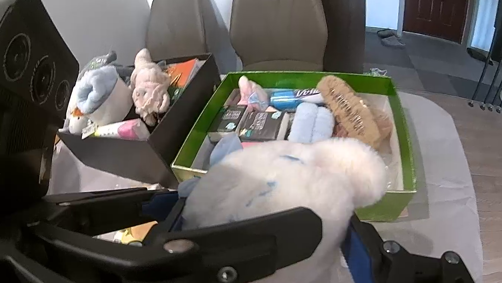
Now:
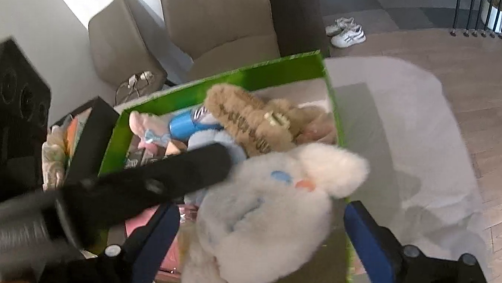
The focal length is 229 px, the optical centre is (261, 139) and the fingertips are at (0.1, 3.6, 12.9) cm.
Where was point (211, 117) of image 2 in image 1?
[317, 96]
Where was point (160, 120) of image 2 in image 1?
[263, 90]
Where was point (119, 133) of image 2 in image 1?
[221, 89]
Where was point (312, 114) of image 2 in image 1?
[384, 118]
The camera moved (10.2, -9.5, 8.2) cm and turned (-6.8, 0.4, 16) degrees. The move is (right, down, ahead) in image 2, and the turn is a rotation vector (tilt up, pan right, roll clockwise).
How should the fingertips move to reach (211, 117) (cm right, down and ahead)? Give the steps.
Same point in image 1: (317, 96)
Lens distortion: small
Corrected for the turn = (317, 96) rotated by (6.8, -0.4, -16) degrees = (299, 53)
Shift in x = 299 - 211 = 88 px
Pixels from centre = 299 - 261 = 38 px
Depth = (focal length · move right - pixels from centre · move ahead) / shift = (229 · 10.2 - 38 · 8.2) / 88 = (2335.8 - 311.6) / 88 = 2024.2 / 88 = 23.0 cm
Right of the camera ≈ -5.2 cm
Down from the camera ≈ -2.2 cm
Offset = (right, down, depth) - fingertips = (-5.2, -2.2, 23.0) - (0.1, 3.6, 12.9) = (-5.3, -5.8, 10.1) cm
Would the fingertips close on that exact spot? no
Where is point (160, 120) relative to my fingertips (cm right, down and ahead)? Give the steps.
Same point in image 1: (263, 90)
Lens distortion: too large to triangulate
Depth by eye ≈ 27.9 cm
Right of the camera ≈ -13.3 cm
Down from the camera ≈ -2.5 cm
Offset = (right, down, depth) - fingertips = (-13.3, -2.5, 27.9) - (0.1, 3.6, 12.9) = (-13.4, -6.1, 15.0) cm
Would the fingertips close on that exact spot? no
